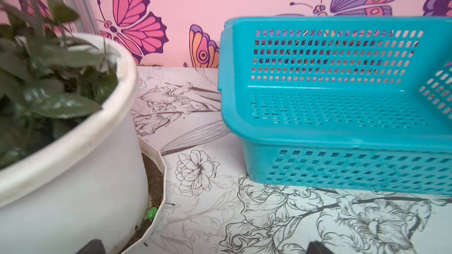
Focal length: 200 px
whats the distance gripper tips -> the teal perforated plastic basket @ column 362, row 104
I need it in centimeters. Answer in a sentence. The teal perforated plastic basket @ column 362, row 104 sits 36.3 cm from the gripper's fingertips.
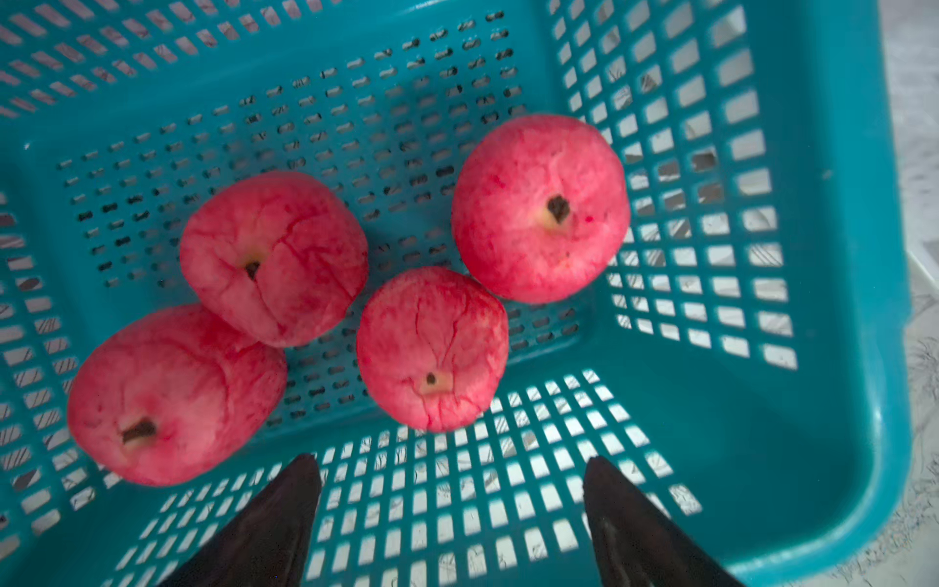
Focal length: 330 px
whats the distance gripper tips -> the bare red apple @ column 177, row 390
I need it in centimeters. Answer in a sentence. The bare red apple @ column 177, row 390 sits 11.1 cm from the gripper's fingertips.
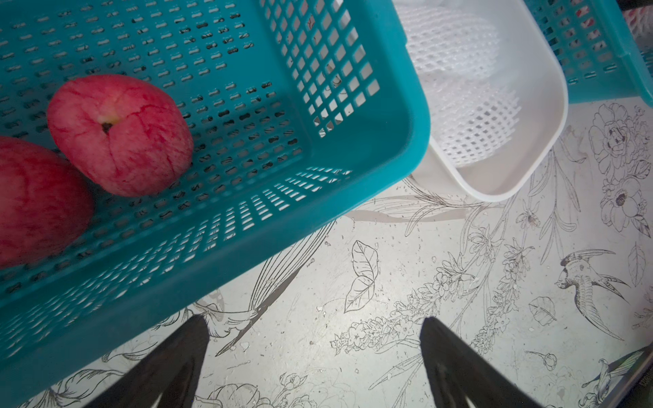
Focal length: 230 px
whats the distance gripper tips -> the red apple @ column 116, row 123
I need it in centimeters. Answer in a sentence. The red apple @ column 116, row 123 sits 14.3 cm from the gripper's fingertips.
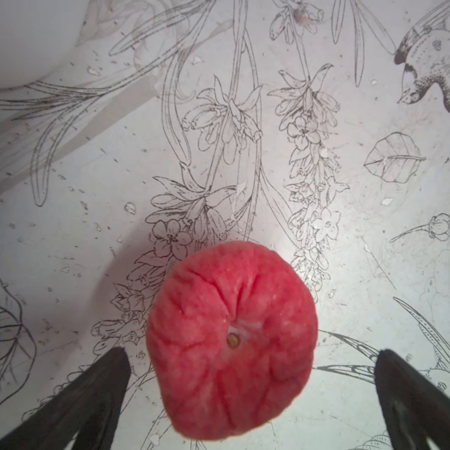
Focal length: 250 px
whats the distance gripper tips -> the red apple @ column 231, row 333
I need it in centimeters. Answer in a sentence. The red apple @ column 231, row 333 sits 1.5 cm from the gripper's fingertips.
